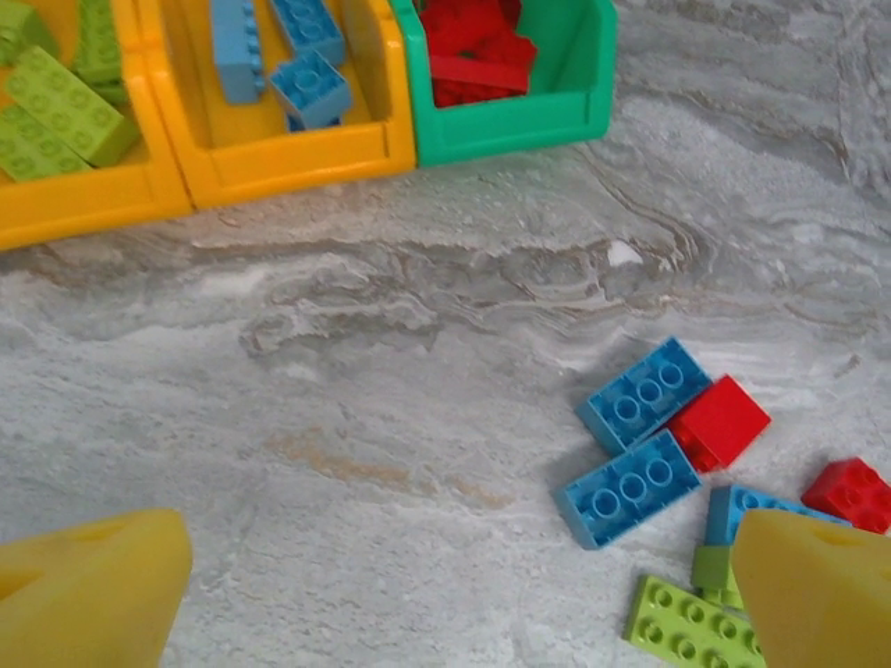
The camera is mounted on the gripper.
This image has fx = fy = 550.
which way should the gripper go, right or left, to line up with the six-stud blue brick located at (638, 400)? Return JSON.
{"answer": "right"}

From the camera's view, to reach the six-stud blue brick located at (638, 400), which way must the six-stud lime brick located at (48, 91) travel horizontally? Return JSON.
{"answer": "right"}

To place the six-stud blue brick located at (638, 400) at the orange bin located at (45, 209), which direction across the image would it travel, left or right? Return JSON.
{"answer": "left"}

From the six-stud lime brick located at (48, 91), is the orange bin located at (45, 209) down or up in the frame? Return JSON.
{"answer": "down"}

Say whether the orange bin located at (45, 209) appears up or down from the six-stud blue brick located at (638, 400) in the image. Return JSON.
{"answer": "up"}

